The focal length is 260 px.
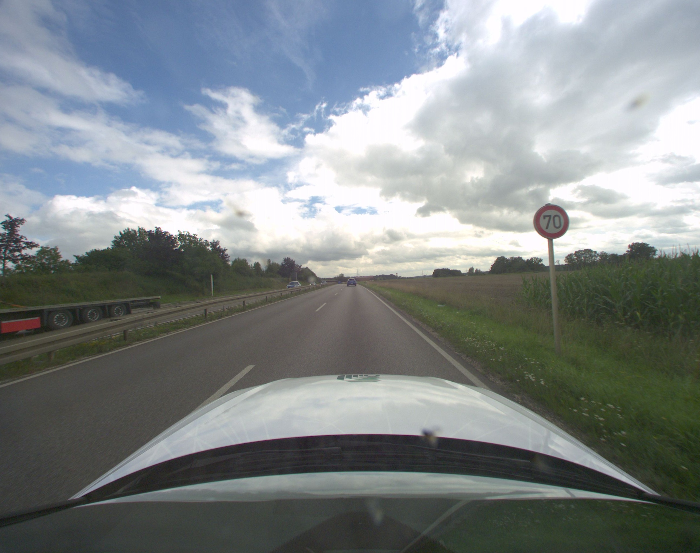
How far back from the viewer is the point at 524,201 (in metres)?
4.75

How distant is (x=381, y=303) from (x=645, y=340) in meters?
10.9

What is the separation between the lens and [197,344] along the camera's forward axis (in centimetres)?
650

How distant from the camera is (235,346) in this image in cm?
618

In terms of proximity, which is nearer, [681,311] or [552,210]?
[552,210]

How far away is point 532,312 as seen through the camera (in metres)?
8.76

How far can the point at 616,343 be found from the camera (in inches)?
214

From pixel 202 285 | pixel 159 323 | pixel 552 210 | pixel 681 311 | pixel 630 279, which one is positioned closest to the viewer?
pixel 552 210

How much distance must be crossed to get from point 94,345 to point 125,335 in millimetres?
1081

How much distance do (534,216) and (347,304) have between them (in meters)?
11.5

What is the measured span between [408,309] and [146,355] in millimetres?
9535

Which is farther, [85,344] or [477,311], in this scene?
[477,311]

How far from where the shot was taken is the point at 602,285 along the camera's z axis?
7.95 metres

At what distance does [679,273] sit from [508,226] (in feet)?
19.5

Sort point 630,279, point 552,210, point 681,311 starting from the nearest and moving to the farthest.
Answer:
point 552,210, point 681,311, point 630,279

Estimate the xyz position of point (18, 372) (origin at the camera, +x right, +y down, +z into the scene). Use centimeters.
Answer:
(-607, 174, 473)

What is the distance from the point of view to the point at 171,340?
690 cm

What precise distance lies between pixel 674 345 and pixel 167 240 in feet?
152

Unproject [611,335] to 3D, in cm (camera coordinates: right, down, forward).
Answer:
(594, 138, 606)

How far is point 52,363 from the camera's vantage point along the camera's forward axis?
5254 mm

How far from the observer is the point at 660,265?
7.17 m

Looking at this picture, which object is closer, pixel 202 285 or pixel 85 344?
pixel 85 344

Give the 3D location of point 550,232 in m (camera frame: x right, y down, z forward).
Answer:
(3.47, -0.74, 4.65)
